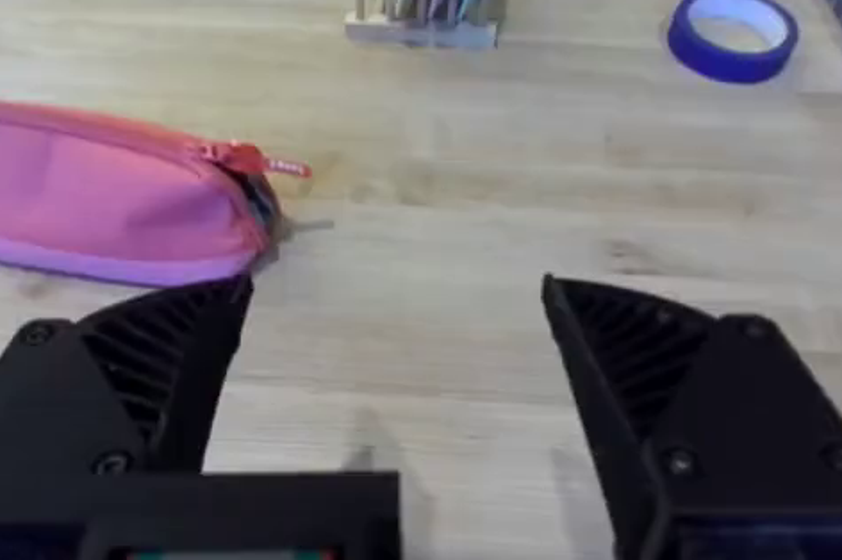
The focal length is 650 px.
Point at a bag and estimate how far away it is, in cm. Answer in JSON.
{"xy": [81, 195], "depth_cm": 38.4}
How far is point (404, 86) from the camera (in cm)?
52.3
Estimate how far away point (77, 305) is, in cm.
41.2
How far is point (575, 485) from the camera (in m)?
0.352
